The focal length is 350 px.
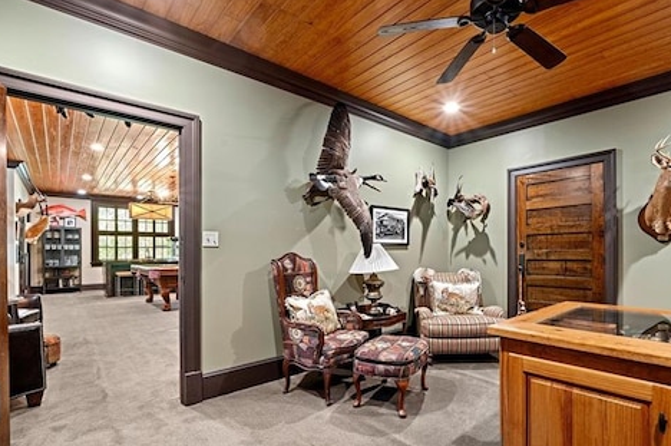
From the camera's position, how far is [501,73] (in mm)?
3258

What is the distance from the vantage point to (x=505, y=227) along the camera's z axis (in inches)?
170

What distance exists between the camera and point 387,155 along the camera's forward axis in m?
4.42

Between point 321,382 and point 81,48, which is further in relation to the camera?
point 321,382

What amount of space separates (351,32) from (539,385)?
8.88ft

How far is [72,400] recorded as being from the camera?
9.80ft

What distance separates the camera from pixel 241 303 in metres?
3.20

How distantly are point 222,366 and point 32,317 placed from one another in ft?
6.33

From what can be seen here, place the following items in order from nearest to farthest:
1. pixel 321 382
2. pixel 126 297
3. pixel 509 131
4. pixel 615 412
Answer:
pixel 615 412 → pixel 321 382 → pixel 509 131 → pixel 126 297

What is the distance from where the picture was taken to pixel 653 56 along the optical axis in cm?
280

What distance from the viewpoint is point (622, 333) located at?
123cm

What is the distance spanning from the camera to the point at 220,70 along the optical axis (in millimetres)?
3232

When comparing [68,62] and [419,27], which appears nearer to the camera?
[419,27]

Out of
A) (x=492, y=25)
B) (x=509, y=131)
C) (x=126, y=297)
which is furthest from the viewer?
(x=126, y=297)

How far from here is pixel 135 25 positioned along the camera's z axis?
281 cm

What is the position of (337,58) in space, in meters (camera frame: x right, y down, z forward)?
(0.06, -1.44, 3.24)

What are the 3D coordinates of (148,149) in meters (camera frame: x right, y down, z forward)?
(-2.85, -1.12, 6.11)

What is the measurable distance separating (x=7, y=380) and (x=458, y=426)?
2.70m

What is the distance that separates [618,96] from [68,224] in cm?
1329

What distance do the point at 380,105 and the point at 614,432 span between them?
3809mm

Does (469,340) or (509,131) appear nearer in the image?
(469,340)

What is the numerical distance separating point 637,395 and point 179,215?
304 centimetres

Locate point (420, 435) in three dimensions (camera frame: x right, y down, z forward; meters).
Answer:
(0.56, 1.36, 2.11)
